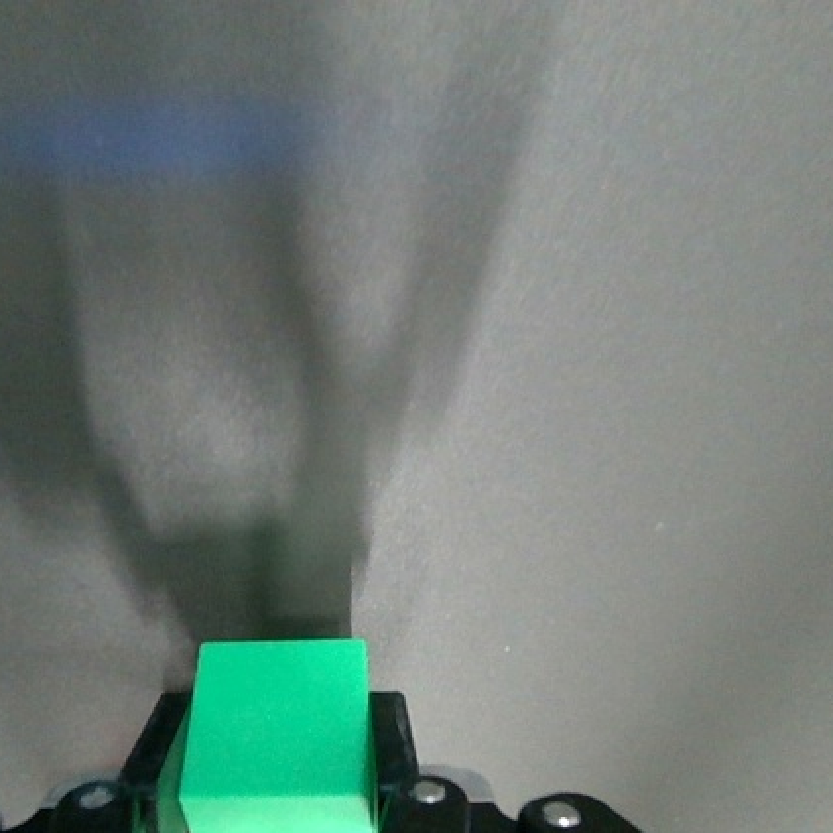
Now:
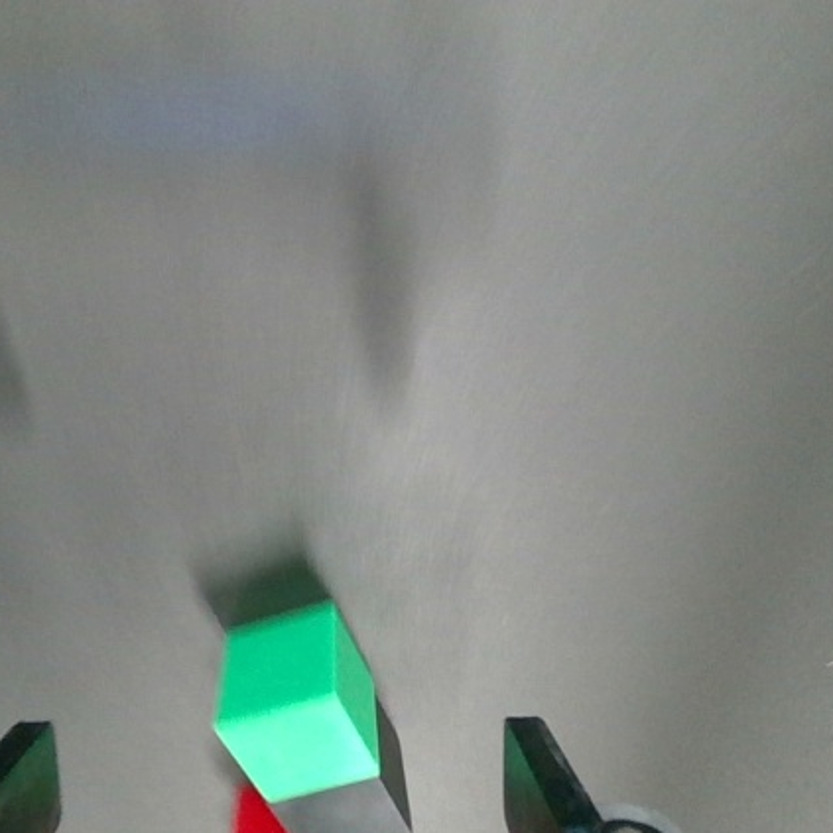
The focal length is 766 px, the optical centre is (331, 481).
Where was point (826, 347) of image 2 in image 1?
out of view
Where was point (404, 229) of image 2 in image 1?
[510, 100]
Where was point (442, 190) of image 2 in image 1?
[577, 47]
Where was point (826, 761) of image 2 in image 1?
[799, 799]
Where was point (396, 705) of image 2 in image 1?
hidden
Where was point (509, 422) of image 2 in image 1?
[578, 399]
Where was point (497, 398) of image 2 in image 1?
[571, 366]
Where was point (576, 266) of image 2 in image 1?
[721, 197]
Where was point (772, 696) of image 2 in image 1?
[771, 734]
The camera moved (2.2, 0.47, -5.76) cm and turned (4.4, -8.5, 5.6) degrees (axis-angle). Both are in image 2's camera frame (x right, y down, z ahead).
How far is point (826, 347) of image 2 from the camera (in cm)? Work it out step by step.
Match in image 1: out of view, so can't triangulate
Depth: about 19.1 cm
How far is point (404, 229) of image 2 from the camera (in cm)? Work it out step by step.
Match in image 1: (510, 100)
Lens distortion: small
Without the rotation = (510, 100) rotated by (-4.4, 8.5, -5.6) degrees = (590, 135)
Parallax in x = 590 - 404 = 186 px
Pixels from centre = 590 - 331 = 259 px
Depth = (focal length * move right - pixels from centre * move ahead) / parallax = (766 * 2.2 - 259 * (-5.76)) / 186 = (1685.2 - (-1491.84)) / 186 = 3177.04 / 186 = 17.1 cm
